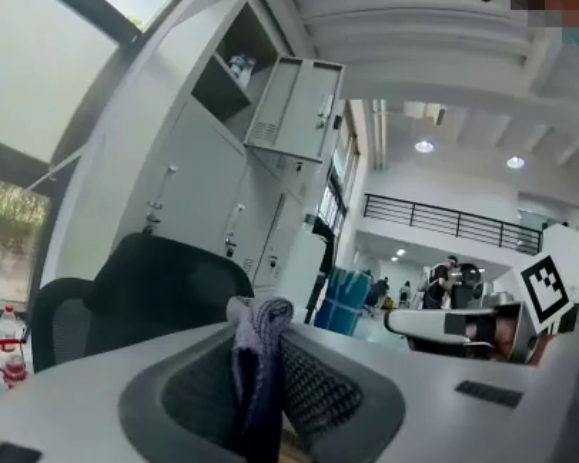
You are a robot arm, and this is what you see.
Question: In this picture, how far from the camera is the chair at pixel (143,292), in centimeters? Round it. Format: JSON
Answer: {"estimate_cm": 35}

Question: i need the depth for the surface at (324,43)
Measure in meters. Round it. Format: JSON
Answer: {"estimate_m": 1.59}

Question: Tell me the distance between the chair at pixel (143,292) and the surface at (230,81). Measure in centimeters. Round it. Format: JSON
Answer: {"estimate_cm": 69}

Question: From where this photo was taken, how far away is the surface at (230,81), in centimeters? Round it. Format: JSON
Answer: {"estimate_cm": 62}

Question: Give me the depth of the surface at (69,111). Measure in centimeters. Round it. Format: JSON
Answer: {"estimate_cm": 63}

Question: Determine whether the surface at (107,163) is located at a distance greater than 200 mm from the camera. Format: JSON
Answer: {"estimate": true}

